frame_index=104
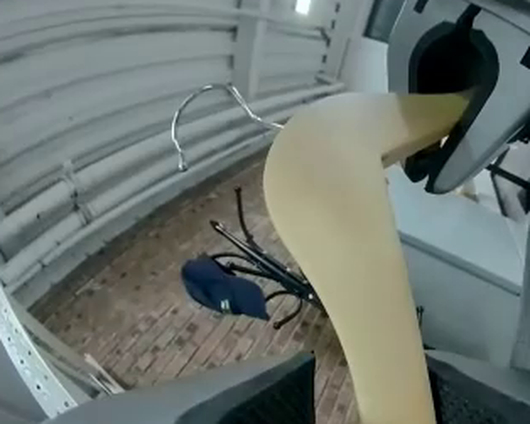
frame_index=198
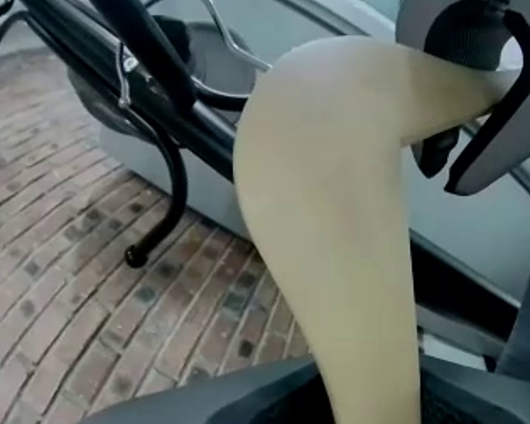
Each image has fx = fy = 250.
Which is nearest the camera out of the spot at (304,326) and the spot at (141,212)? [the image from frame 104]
The spot at (304,326).

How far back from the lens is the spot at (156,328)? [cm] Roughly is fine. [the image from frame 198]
Approximately 49 cm.

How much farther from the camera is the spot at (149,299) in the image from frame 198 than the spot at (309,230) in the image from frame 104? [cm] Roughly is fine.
43 cm.

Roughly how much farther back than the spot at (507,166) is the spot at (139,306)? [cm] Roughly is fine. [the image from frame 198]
Approximately 44 cm.

